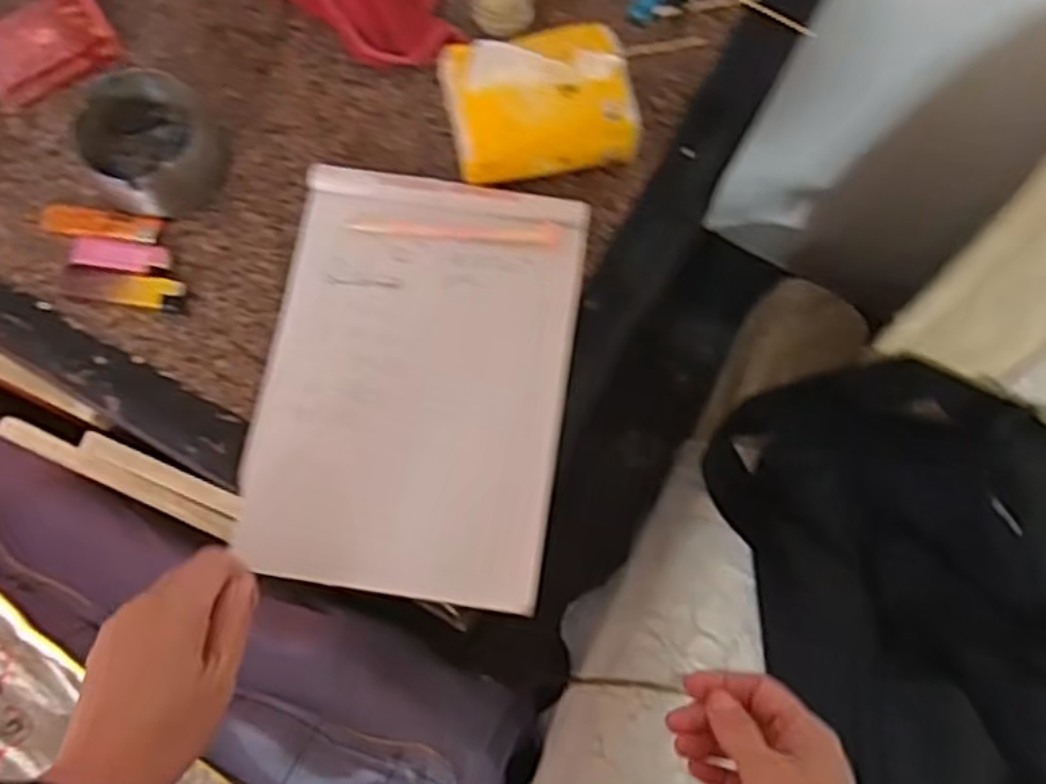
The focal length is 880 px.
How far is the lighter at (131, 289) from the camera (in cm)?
59.4
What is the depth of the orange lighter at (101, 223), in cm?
60.5
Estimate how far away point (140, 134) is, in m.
0.577
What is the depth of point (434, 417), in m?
0.561
